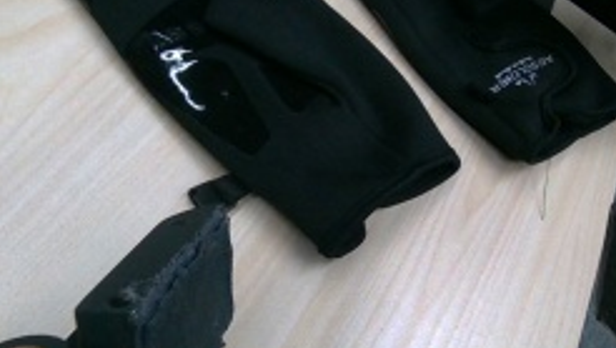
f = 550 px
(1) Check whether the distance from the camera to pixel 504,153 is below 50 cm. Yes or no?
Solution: Yes.
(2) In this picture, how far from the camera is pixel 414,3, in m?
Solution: 0.274 m.
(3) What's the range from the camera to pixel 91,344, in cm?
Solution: 6.7 cm.
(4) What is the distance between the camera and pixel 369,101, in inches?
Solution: 8.9 in.
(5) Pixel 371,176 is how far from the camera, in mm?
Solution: 202 mm.
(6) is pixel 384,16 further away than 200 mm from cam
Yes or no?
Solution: Yes.
